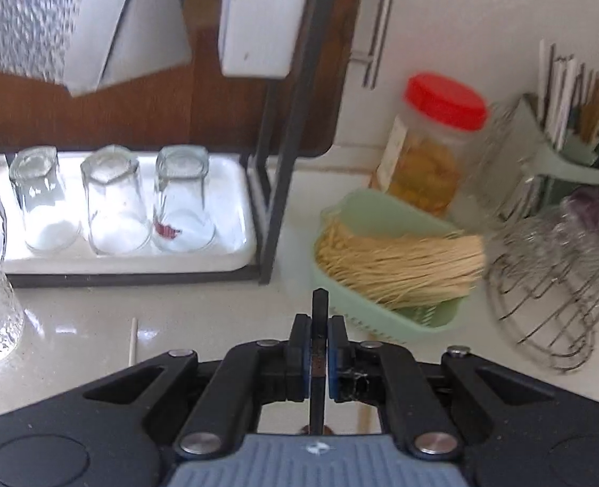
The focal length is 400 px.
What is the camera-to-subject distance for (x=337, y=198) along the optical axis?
0.492 meters

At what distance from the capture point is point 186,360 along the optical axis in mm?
90

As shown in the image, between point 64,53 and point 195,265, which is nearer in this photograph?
point 64,53

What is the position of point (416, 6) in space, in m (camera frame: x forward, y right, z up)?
(0.360, 0.122, 0.253)

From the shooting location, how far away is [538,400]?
7.0cm

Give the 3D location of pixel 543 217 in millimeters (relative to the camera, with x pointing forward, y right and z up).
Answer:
(377, 266, 27)

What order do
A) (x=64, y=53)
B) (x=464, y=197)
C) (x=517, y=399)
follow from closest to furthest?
(x=517, y=399)
(x=64, y=53)
(x=464, y=197)

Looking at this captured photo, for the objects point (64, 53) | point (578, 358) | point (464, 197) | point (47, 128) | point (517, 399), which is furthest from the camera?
point (464, 197)

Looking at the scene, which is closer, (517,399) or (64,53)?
(517,399)

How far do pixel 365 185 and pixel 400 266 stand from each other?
209 mm

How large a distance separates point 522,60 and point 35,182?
57.2cm

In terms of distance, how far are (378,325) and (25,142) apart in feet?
1.199

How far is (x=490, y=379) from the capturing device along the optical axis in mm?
82

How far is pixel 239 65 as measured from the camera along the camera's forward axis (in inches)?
9.06

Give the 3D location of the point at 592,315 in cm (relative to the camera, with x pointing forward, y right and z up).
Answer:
(43.1, 39.8, -10.2)

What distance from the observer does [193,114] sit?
0.338 meters

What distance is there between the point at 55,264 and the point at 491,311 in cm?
45.1

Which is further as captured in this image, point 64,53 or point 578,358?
point 578,358

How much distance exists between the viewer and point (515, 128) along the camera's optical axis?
1.471 feet

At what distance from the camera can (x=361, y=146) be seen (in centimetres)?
50.0

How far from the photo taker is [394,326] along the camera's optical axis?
0.310 m

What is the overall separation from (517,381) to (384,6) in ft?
1.152

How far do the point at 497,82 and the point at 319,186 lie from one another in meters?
0.273
